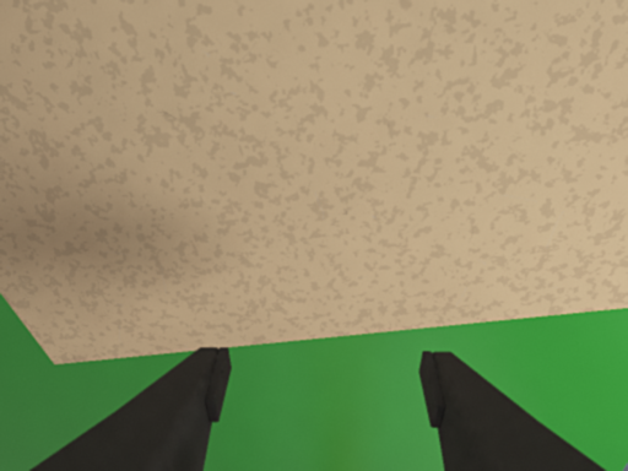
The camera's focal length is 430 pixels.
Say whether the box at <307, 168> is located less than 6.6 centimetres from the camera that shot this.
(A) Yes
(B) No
B

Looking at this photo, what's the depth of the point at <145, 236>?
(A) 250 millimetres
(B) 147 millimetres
B

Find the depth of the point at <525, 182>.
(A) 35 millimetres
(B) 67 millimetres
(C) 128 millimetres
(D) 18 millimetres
C

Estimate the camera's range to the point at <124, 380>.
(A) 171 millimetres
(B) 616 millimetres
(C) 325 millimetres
C

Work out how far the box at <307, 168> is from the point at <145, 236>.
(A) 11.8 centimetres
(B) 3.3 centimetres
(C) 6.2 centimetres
C

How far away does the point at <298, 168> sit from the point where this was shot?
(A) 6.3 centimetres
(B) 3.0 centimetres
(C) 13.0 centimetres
C

